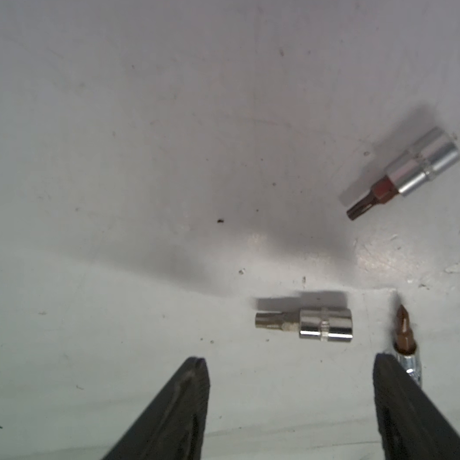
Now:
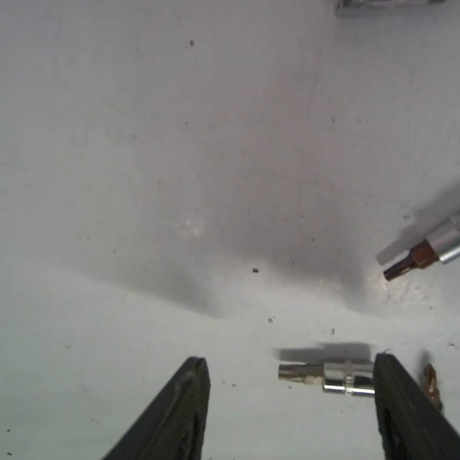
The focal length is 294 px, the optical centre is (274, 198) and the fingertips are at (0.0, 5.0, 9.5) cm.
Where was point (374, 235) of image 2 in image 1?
[335, 174]
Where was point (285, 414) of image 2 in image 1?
[266, 366]
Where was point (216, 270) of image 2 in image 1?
[181, 223]
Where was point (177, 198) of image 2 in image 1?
[132, 149]
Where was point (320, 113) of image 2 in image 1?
[268, 47]
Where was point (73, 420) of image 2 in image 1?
[58, 388]
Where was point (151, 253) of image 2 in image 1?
[115, 209]
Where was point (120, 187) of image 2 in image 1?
[74, 142]
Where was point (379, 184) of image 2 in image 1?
[335, 119]
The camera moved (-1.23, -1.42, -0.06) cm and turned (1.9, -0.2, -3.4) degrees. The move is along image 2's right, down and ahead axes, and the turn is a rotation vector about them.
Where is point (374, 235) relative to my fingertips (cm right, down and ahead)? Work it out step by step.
Match in image 1: (335, 174)
Lens distortion: small, but non-square pixels can throw off triangulation
Estimated depth: about 9.7 cm
Right of the camera = (x - centre x) * depth / focal length = (374 - 274) * 9.7 / 294 = 3.3 cm
Down from the camera = (y - centre y) * depth / focal length = (235 - 198) * 9.7 / 294 = 1.2 cm
Offset = (right, down, depth) - fingertips = (3.3, 1.2, 9.7) - (0.0, 5.0, 9.5) = (3.3, -3.8, 0.2) cm
Between the fingers? no
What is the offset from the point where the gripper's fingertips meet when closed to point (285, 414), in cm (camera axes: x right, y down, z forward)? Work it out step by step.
Match in image 1: (266, 366)
Lens distortion: small, but non-square pixels can throw off triangulation
Estimated depth: about 12.9 cm
Right of the camera: about 0.5 cm
Down from the camera: about 8.9 cm
Offset = (right, down, depth) - fingertips = (0.5, 8.9, 12.9) - (0.0, 5.0, 9.5) = (0.5, 3.9, 3.4) cm
Between the fingers? no
